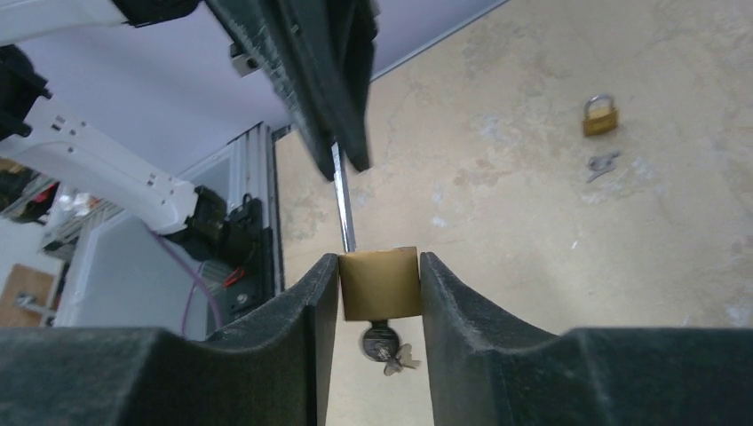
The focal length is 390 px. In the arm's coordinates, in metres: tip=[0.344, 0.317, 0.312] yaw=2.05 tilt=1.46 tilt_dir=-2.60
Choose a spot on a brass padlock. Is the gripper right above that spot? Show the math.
Brass padlock: pixel (379, 288)
Going straight down, the gripper lands at: (379, 258)
Offset right in the picture ≈ 0.001 m
Offset up in the picture ≈ -0.014 m
Picture right, in the arm's axes = (cos(yaw), sin(yaw)) = (cos(2.05), sin(2.05)) = (-0.461, 0.887)
Picture up, in the arm's axes = (-sin(yaw), cos(yaw)) = (-0.887, -0.461)
Move = offset right · picture right + offset up · picture up = 0.001 · (-0.461, 0.887) + (-0.014) · (-0.887, -0.461) = (0.012, 0.007) m
Goal = tip + move = (0.344, 0.317) + (0.012, 0.007) = (0.356, 0.324) m
Length of the move = √(0.012² + 0.007²) = 0.014 m
Lined up (within 0.02 m)? 0.014 < 0.02, so yes
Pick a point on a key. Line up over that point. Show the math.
Key: pixel (384, 344)
Going straight down, the gripper lands at: (379, 258)
Offset right in the picture ≈ -0.003 m
Offset up in the picture ≈ -0.031 m
Picture right, in the arm's axes = (cos(yaw), sin(yaw)) = (cos(2.05), sin(2.05)) = (-0.461, 0.887)
Picture up, in the arm's axes = (-sin(yaw), cos(yaw)) = (-0.887, -0.461)
Move = offset right · picture right + offset up · picture up = -0.003 · (-0.461, 0.887) + (-0.031) · (-0.887, -0.461) = (0.029, 0.012) m
Goal = tip + move = (0.344, 0.317) + (0.029, 0.012) = (0.373, 0.329) m
Length of the move = √(0.029² + 0.012²) = 0.031 m
Lined up to begin with (within 0.02 m)? 0.031 ≥ 0.02, so no
